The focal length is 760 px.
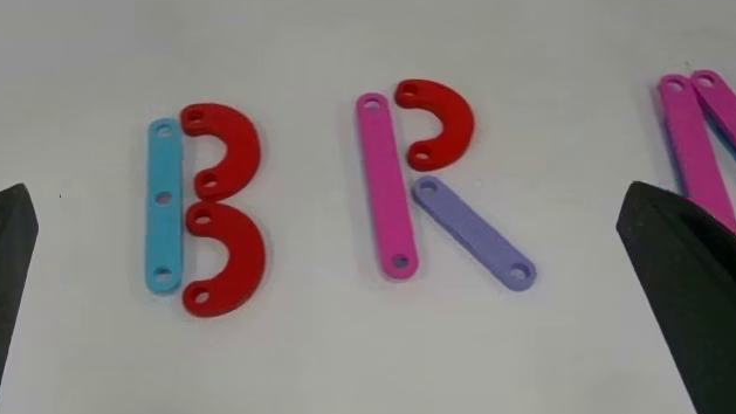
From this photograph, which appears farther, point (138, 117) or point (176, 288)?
point (138, 117)

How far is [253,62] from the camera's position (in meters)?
0.49

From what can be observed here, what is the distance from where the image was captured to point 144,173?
17.35 inches

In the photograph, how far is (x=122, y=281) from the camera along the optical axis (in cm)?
40.0

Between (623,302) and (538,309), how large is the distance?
0.143 ft

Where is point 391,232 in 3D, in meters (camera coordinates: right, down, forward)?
(0.011, 0.014, 0.411)

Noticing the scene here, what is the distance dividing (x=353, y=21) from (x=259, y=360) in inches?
9.89

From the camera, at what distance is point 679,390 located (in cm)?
37.8

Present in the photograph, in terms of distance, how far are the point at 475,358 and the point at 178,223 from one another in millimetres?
173

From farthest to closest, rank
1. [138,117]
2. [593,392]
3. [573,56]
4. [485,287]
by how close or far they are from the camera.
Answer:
[573,56]
[138,117]
[485,287]
[593,392]

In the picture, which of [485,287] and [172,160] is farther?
[172,160]

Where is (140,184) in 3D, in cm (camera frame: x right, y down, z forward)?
(-13.5, -1.4, 43.6)

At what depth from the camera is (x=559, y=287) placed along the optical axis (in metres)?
0.41

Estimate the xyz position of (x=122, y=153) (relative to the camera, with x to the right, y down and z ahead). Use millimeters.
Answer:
(-151, -33, 450)

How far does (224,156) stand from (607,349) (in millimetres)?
237

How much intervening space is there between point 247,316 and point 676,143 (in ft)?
0.86

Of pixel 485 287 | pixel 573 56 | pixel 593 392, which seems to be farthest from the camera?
pixel 573 56

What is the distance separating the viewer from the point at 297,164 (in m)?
0.45

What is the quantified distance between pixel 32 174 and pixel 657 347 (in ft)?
1.18

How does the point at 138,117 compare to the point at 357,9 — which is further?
the point at 357,9

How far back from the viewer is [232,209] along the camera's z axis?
421mm

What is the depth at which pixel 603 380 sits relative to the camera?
380 mm

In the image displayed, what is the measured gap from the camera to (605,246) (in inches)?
16.69
